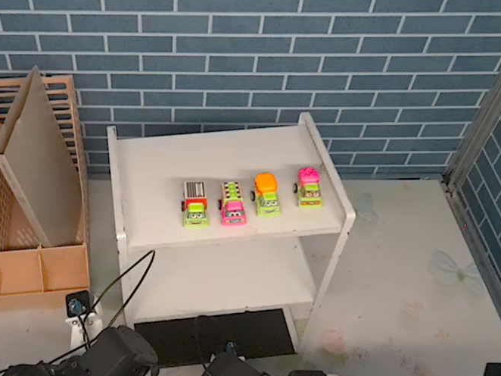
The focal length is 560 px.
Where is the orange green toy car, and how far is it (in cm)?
(264, 195), 69.7 cm
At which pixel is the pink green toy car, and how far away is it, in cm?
(307, 186), 70.4 cm
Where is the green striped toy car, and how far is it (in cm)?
(234, 213), 68.4 cm
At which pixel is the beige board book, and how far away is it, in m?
(32, 149), 0.978 m
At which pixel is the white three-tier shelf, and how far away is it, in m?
(230, 234), 0.690 m
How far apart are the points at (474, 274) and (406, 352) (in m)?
0.249
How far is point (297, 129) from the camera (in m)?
0.819
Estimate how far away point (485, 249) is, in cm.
117.4
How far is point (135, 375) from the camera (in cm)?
57.9
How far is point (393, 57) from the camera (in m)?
1.043
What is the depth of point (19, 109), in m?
0.911
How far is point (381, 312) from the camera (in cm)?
102.7
